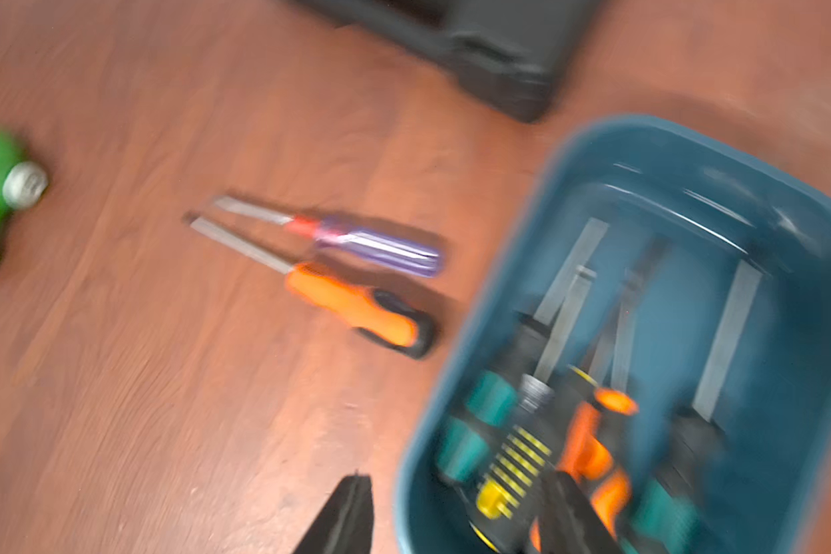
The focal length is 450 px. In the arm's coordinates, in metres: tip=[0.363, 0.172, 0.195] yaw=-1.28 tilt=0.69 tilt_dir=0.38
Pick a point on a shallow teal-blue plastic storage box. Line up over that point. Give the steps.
Shallow teal-blue plastic storage box: pixel (642, 174)
Spot straight below the gripper: (486, 415)
Gap right in the picture ≈ 0.095 m
Gap up in the picture ≈ 0.131 m
Picture right, in the arm's axes = (cos(yaw), sin(yaw)) = (cos(-1.28), sin(-1.28)) = (0.287, -0.958)
Picture up, in the arm's axes = (-sin(yaw), cos(yaw)) = (0.958, 0.287)
Move = gap right · picture right + gap up · picture up = 0.095 · (0.287, -0.958) + 0.131 · (0.958, 0.287) = (0.153, -0.053) m
Goal = tip + move = (0.363, 0.172) + (0.153, -0.053) = (0.516, 0.119) m
Length of the move = √(0.153² + (-0.053)²) = 0.162 m
Already lined up (within 0.02 m)? 0.162 ≥ 0.02, so no
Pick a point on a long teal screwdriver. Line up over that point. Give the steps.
Long teal screwdriver: pixel (655, 538)
Spot straight below the gripper: (486, 415)
Gap right in the picture ≈ 0.085 m
Gap up in the picture ≈ -0.054 m
Picture right, in the arm's axes = (cos(yaw), sin(yaw)) = (cos(-1.28), sin(-1.28)) = (0.287, -0.958)
Picture up, in the arm's axes = (-sin(yaw), cos(yaw)) = (0.958, 0.287)
Move = gap right · picture right + gap up · picture up = 0.085 · (0.287, -0.958) + (-0.054) · (0.958, 0.287) = (-0.027, -0.097) m
Goal = tip + move = (0.363, 0.172) + (-0.027, -0.097) = (0.336, 0.075) m
Length of the move = √((-0.027)² + (-0.097)²) = 0.101 m
Already lined up (within 0.02 m)? 0.101 ≥ 0.02, so no
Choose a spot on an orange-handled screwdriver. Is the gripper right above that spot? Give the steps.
Orange-handled screwdriver: pixel (371, 310)
Spot straight below the gripper: (486, 415)
Gap right in the picture ≈ -0.068 m
Gap up in the picture ≈ 0.054 m
Picture right, in the arm's axes = (cos(yaw), sin(yaw)) = (cos(-1.28), sin(-1.28)) = (0.287, -0.958)
Picture up, in the arm's axes = (-sin(yaw), cos(yaw)) = (0.958, 0.287)
Move = gap right · picture right + gap up · picture up = -0.068 · (0.287, -0.958) + 0.054 · (0.958, 0.287) = (0.032, 0.081) m
Goal = tip + move = (0.363, 0.172) + (0.032, 0.081) = (0.395, 0.253) m
Length of the move = √(0.032² + 0.081²) = 0.087 m
Lined up (within 0.02 m)? 0.087 ≥ 0.02, so no
